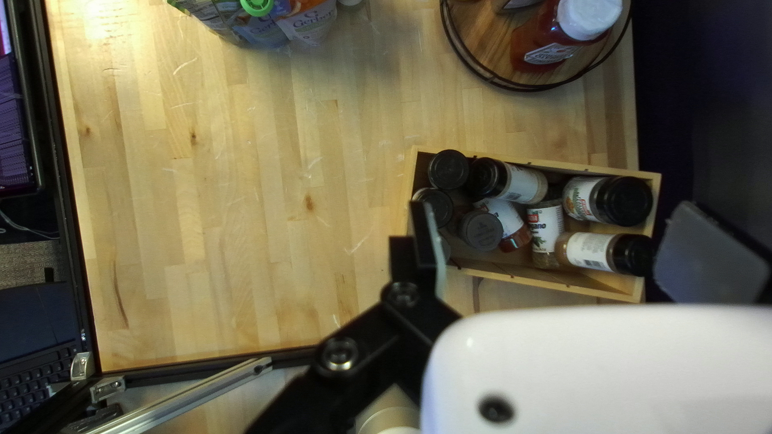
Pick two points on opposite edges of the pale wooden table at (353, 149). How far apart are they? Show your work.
Real size ~ 76.4 cm
Edges: (73, 186), (634, 114)
Size in the image = sqrt((634 - 73)**2 + (186 - 114)**2) = 566 px
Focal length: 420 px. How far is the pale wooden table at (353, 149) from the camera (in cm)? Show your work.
Depth = focal length * real size / size in the image = 420 * 76.4 / 566 = 56.7 cm
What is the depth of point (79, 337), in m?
0.572
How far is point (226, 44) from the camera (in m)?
0.552
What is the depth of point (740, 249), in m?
0.121
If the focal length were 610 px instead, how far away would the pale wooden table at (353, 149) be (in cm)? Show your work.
Depth = focal length * real size / size in the image = 610 * 76.4 / 566 = 82.3 cm
